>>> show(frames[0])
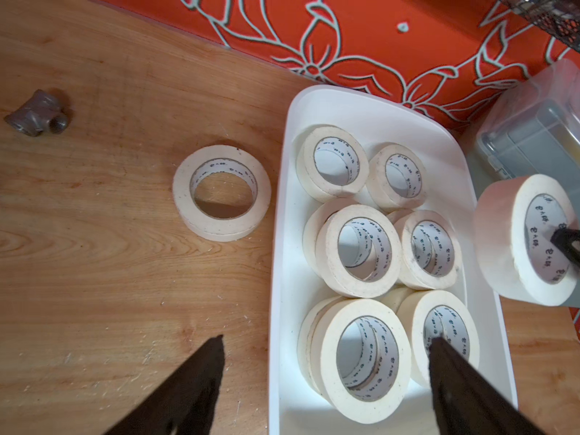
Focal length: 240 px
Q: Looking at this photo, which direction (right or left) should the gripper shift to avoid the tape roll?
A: Left.
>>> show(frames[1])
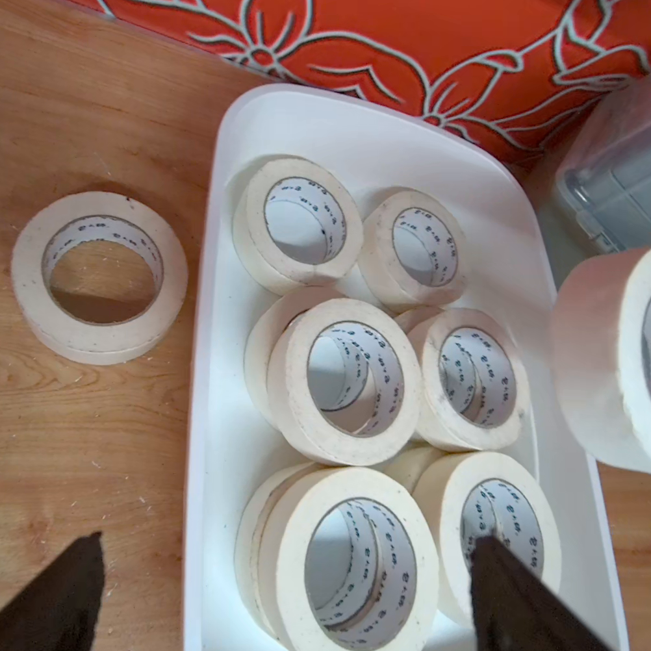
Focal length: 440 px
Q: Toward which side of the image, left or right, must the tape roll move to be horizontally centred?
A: Left.
